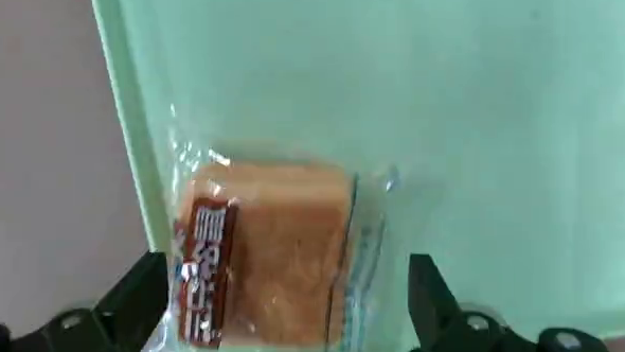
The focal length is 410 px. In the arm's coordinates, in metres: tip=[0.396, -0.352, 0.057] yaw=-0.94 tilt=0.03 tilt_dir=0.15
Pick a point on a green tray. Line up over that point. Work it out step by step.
Green tray: at (441, 22)
Going straight down, the gripper lands at: (292, 248)
Error right in the picture: about 0.072 m
Error up in the picture: about 0.095 m
Picture right, in the arm's axes = (cos(yaw), sin(yaw)) = (cos(-0.94), sin(-0.94)) = (0.590, -0.808)
Picture up, in the arm's axes = (-sin(yaw), cos(yaw)) = (0.808, 0.590)
Move = error right * picture right + error up * picture up = 0.072 * (0.590, -0.808) + 0.095 * (0.808, 0.590) = (0.119, -0.002) m
Target = tip + move = (0.396, -0.352) + (0.119, -0.002) = (0.515, -0.354) m
Distance to move = sqrt(0.119^2 + (-0.002)^2) = 0.119 m
Lined up before the move (within 0.02 m)? 0.119 >= 0.02, so no
